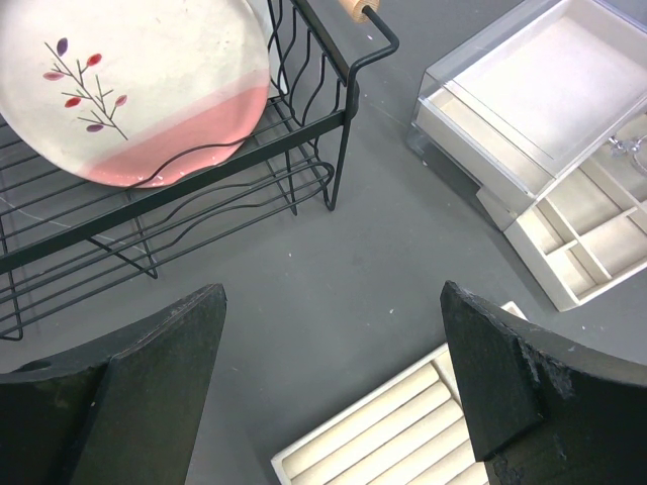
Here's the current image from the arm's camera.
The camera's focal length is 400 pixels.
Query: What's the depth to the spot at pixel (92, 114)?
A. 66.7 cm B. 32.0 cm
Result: B
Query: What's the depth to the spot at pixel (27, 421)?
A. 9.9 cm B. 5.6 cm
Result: B
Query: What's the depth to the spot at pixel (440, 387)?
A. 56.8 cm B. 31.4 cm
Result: B
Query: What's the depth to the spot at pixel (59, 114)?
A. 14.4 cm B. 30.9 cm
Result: B
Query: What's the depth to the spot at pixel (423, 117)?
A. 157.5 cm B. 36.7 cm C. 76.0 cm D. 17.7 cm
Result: B
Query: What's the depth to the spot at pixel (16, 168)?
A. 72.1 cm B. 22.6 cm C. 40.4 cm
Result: C
